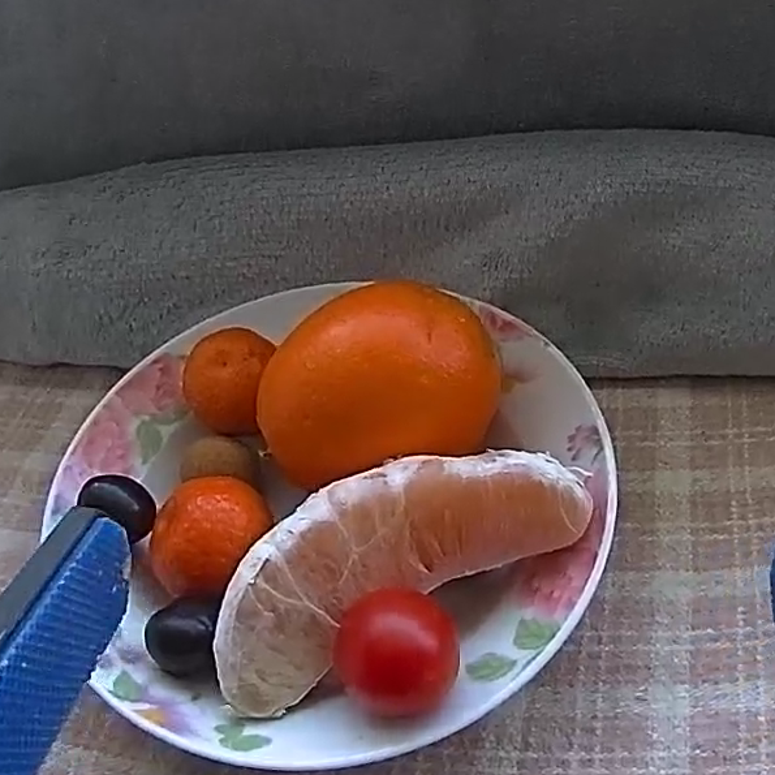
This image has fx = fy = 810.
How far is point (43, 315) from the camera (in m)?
0.305
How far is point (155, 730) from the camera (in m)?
0.171
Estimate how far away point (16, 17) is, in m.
0.277
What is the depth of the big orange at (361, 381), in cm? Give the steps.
Actual size ≈ 7.2 cm
Edge pixels: (257, 405), (496, 351)
Apparent size = √((496 − 257)² + (405 − 351)²) = 245 px
Depth = focal length × actual size ÷ apparent size = 810 × 7.2 ÷ 245 = 23.8 cm
